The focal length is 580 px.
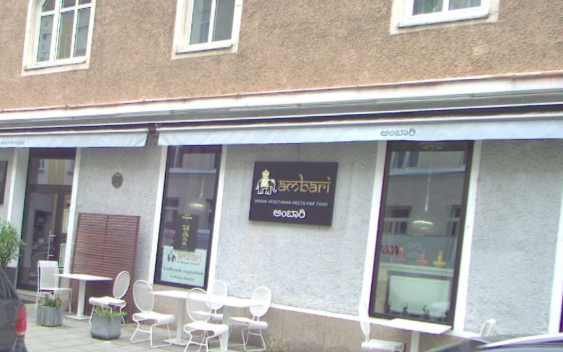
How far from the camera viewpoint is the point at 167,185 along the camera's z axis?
10.2 metres

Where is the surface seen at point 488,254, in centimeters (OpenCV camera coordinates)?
(260, 99, 794)

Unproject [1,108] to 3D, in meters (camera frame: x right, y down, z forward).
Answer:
(-6.21, -1.48, 12.47)

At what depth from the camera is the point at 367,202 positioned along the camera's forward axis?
28.6ft

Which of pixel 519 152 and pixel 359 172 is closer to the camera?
pixel 519 152

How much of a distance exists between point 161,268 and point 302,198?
2.93 m

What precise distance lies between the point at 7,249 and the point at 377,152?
20.8ft

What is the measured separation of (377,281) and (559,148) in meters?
2.67

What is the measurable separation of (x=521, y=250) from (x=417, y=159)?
11.1 ft

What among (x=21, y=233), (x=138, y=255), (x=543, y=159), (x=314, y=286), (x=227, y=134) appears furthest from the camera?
(x=21, y=233)

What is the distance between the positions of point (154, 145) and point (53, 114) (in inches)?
102

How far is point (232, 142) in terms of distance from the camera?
30.8 feet

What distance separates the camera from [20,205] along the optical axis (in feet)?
39.5

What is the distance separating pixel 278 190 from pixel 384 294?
86.6 inches

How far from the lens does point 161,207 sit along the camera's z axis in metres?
10.2

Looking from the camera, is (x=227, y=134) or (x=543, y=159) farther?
(x=227, y=134)

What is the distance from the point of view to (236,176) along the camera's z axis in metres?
9.64

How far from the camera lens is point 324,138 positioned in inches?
345

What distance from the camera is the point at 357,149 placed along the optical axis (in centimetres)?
889

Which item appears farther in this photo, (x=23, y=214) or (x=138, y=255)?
(x=23, y=214)

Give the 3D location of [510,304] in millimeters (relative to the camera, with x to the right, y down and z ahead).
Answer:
(2811, 1568, 7729)

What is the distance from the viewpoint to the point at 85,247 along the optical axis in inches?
420

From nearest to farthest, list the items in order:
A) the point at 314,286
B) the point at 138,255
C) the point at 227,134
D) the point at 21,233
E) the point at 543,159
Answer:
1. the point at 543,159
2. the point at 314,286
3. the point at 227,134
4. the point at 138,255
5. the point at 21,233
